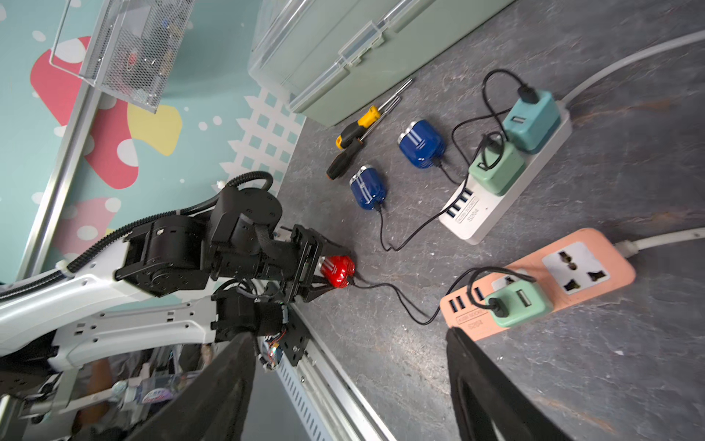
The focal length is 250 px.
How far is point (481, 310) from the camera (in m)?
0.258
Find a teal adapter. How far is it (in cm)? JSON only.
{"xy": [532, 121], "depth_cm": 22.5}
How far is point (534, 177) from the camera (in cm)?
27.8
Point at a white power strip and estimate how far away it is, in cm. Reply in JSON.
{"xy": [478, 213], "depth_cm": 28.4}
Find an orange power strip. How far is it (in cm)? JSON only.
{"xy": [578, 268], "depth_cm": 21.5}
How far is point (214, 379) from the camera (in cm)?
7.2
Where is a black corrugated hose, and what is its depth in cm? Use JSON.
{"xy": [84, 256], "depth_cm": 27.4}
